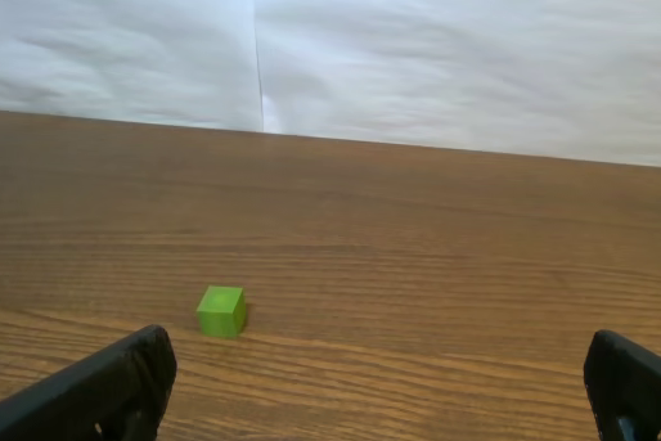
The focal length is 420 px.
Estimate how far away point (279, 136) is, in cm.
63.7
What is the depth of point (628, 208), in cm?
51.2
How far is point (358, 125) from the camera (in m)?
0.627
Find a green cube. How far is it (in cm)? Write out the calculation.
Pixel: (220, 310)
Opposite edges: (220, 336), (223, 286)
Apparent size = sqrt((223 - 220)^2 + (336 - 286)^2) = 50 px
Physical size ≈ 3.7 cm
Distance from the camera = focal length * physical size / apparent size = 420 * 3.7 / 50 = 31.1 cm
